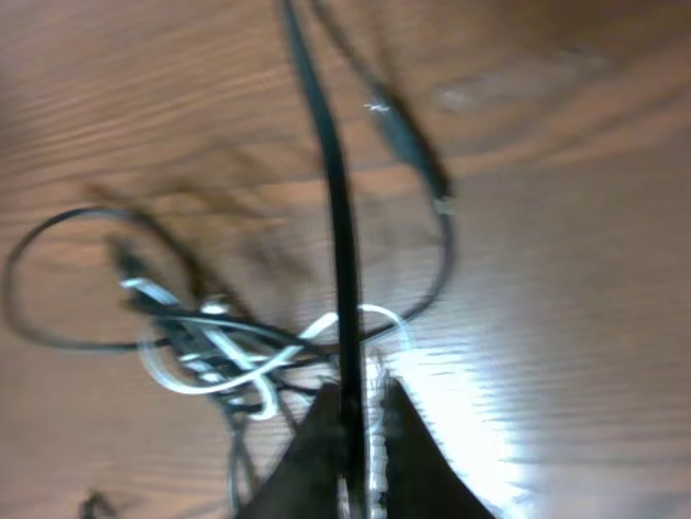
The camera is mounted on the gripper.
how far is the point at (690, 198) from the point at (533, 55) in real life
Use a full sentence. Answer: Measured in 3D, the distance from the point at (533, 55) to the point at (690, 198) is 10.1 centimeters.
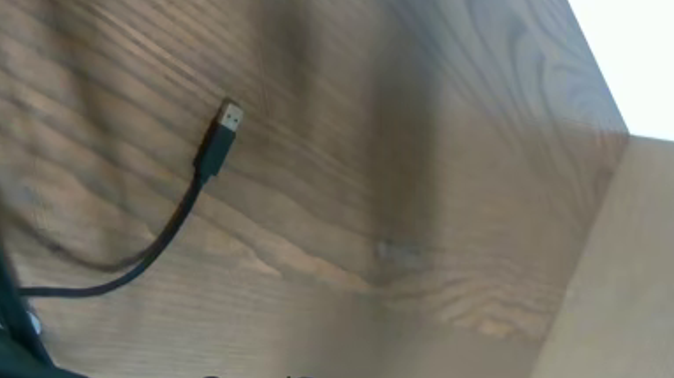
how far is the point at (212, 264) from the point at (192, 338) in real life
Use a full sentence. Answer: Measured in 3D, the distance from the point at (192, 338) to the point at (212, 264) is 4.8 centimeters.
